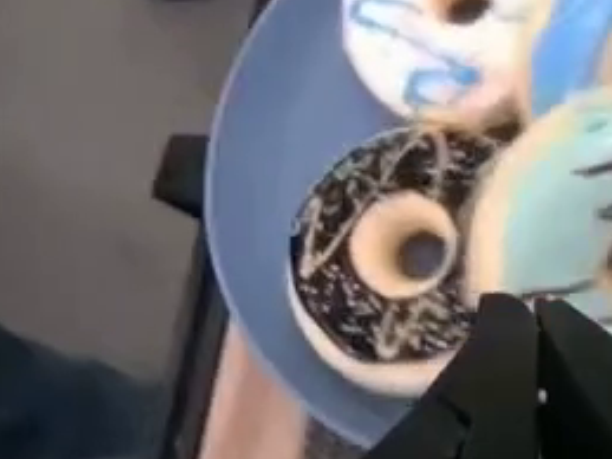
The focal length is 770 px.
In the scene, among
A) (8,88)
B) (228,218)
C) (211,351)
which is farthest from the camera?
(8,88)

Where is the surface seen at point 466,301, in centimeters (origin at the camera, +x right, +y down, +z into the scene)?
(4.0, 1.8, 18.9)

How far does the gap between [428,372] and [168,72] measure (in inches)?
50.99

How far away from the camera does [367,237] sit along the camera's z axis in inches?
8.25

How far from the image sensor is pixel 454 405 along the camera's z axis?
72 mm

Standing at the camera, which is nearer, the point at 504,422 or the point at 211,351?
the point at 504,422

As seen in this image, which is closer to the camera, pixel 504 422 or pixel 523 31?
pixel 504 422

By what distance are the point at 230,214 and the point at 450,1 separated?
9.0cm

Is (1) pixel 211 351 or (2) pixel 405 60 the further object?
(1) pixel 211 351

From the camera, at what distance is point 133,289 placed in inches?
51.48

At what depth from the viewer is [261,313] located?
226 millimetres

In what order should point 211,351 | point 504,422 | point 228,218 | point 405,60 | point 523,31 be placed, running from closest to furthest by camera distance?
point 504,422 → point 523,31 → point 405,60 → point 228,218 → point 211,351

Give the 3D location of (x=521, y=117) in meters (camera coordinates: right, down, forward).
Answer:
(0.056, -0.029, 0.194)

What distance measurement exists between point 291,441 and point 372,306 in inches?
2.51

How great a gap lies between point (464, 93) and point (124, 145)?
127.4 centimetres

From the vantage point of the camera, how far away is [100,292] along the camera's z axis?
134.6 centimetres

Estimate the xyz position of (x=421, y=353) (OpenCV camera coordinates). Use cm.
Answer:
(3.0, 3.1, 19.4)

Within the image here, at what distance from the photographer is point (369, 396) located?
207mm

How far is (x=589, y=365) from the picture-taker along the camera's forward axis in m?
0.079

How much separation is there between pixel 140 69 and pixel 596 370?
4.769 ft

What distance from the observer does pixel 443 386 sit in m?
0.077

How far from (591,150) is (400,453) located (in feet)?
0.357

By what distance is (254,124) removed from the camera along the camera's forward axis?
0.810 ft
